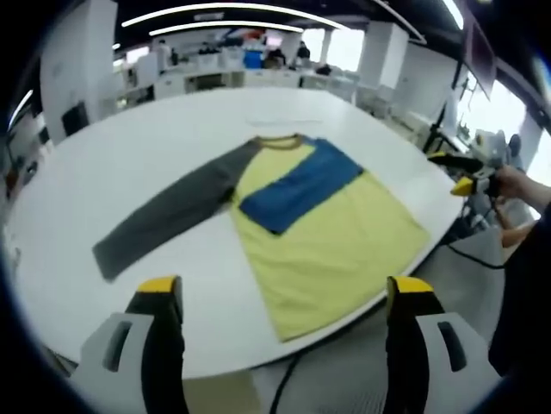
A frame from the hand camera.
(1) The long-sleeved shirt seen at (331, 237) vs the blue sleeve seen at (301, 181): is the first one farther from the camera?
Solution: no
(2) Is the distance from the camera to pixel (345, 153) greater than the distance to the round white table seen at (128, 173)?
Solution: yes
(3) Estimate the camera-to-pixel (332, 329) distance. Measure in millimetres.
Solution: around 186 mm
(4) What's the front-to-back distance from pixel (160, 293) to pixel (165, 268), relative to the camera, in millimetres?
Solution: around 140 mm
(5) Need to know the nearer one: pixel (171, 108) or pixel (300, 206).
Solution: pixel (300, 206)
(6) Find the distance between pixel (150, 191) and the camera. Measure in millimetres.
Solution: around 301 mm
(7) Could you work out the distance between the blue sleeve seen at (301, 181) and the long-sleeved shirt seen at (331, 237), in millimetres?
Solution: around 137 mm
